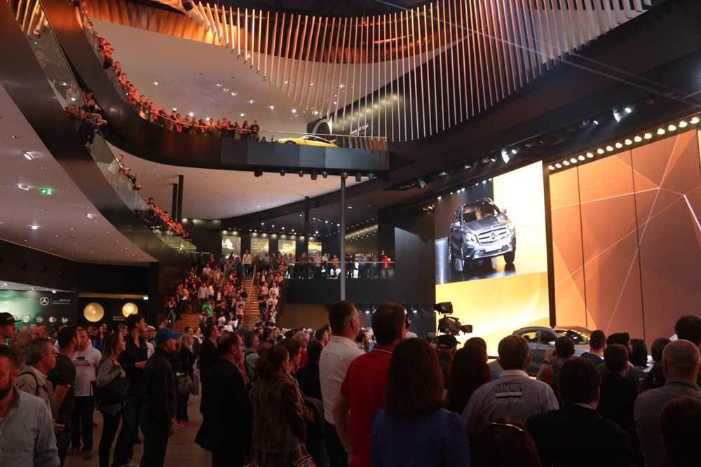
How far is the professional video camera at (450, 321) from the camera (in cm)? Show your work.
Edge pixels: (437, 326), (472, 326)
True span ~ 30.5 cm
Span in the image = 472 - 437 = 35 px
Focal length ~ 520 px
Depth = focal length * true span / span in the image = 520 * 30.5 / 35 = 453.1 cm
